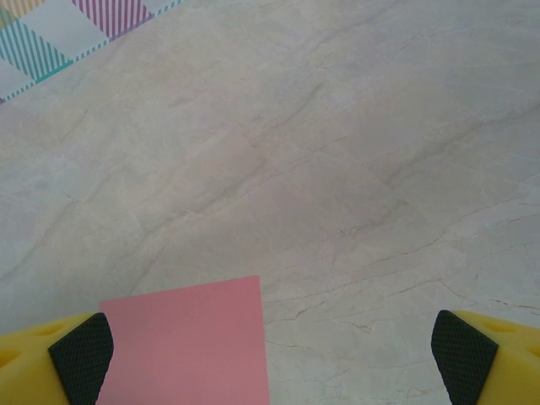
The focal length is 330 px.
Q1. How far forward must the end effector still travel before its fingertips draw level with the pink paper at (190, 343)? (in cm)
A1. About 14.4 cm

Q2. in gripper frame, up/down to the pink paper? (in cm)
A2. Down by 17.4 cm

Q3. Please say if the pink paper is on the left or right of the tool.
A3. Left

